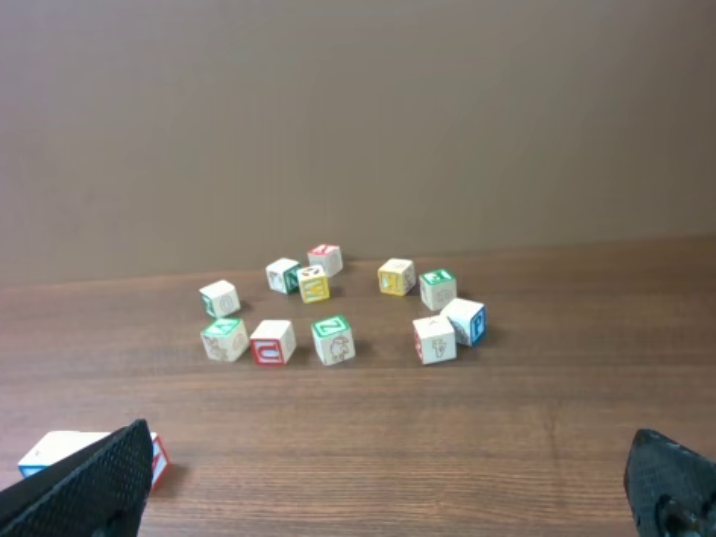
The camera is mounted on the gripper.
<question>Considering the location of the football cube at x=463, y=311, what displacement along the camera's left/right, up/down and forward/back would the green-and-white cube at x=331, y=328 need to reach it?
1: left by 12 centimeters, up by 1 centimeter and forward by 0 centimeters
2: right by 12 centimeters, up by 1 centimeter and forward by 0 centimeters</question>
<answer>2</answer>
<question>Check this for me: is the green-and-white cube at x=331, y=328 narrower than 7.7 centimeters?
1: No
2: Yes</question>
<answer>2</answer>
